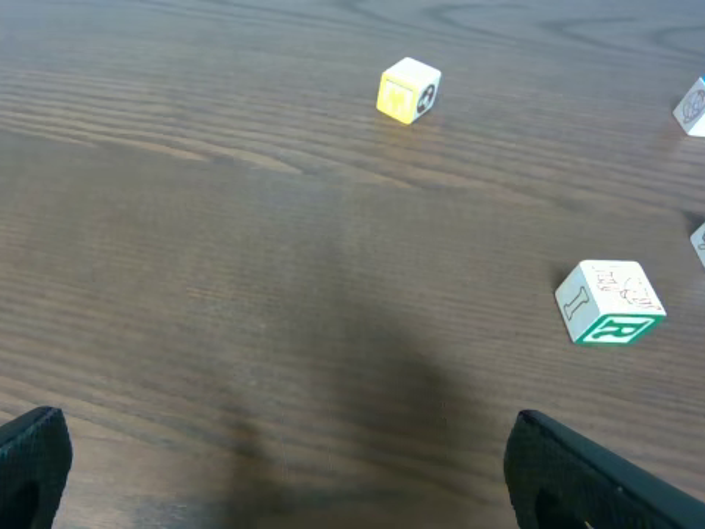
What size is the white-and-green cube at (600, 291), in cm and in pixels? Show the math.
Physical size ≈ 4.6 cm
Edges: (583, 260), (628, 343)
Size in pixels = √((628 − 583)² + (343 − 260)²) = 94 px
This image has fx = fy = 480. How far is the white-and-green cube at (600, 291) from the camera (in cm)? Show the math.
Depth = focal length × physical size ÷ size in pixels = 480 × 4.6 ÷ 94 = 23.5 cm
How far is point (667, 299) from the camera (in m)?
0.255
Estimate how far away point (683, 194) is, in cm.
30.6
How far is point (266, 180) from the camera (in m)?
0.303
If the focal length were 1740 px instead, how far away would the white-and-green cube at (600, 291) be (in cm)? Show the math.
Depth = focal length × physical size ÷ size in pixels = 1740 × 4.6 ÷ 94 = 85.1 cm
